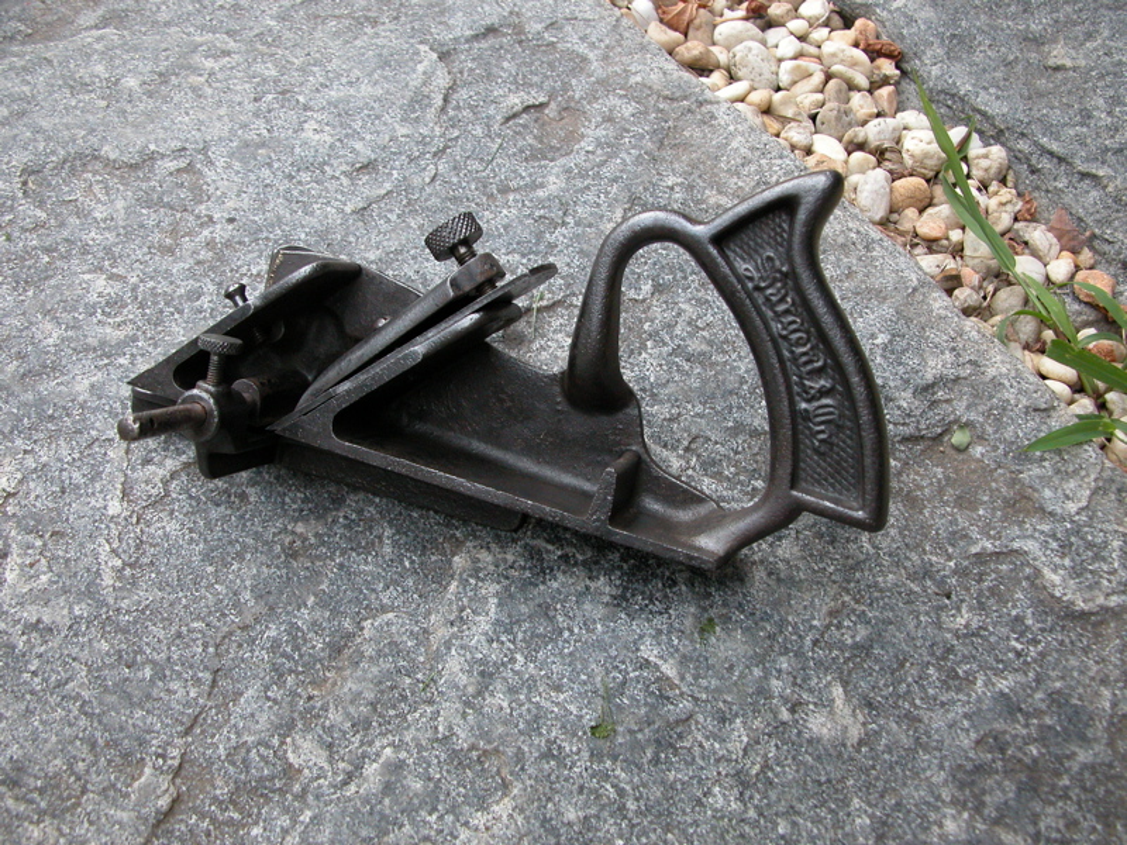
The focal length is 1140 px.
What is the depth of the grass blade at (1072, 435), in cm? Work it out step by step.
Endpoints: (1025, 448), (1118, 427)
True size ≈ 3.3 cm
Size in the image = √((1118 - 1025)² + (448 - 427)²) = 95 px
Distance = focal length × true size / size in the image = 1140 × 3.3 / 95 = 39.6 cm
